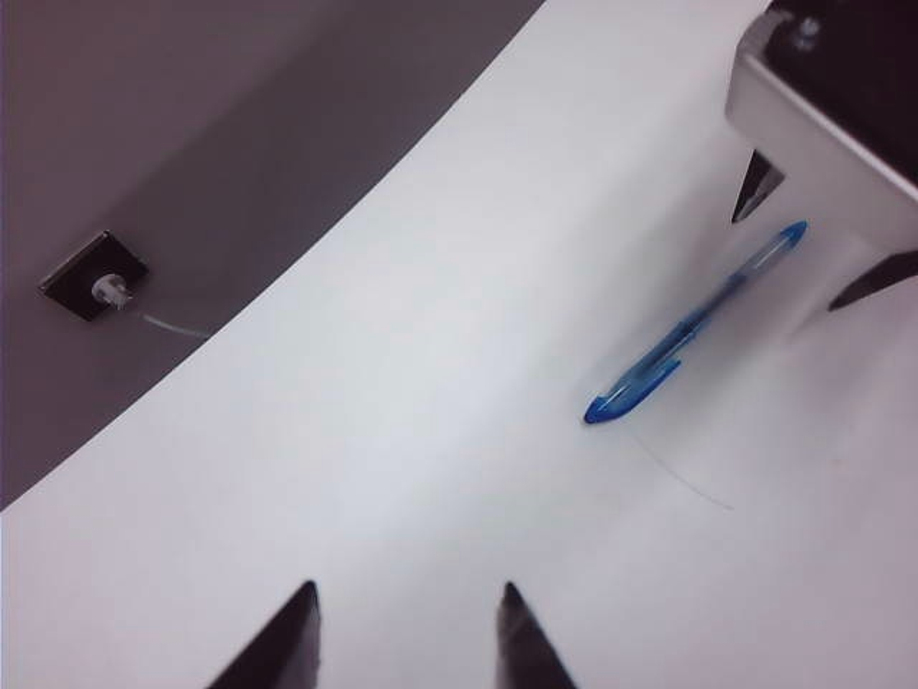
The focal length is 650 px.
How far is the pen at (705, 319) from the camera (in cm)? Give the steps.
Actual span ~ 14.9 cm
Edges: (591, 424), (804, 231)
Apparent span = sqrt((804 - 591)**2 + (424 - 231)**2) = 287 px
Distance = focal length * actual span / apparent span = 650 * 14.9 / 287 = 33.7 cm
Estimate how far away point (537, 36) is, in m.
0.385
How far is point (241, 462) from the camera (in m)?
0.307
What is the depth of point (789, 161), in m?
0.173
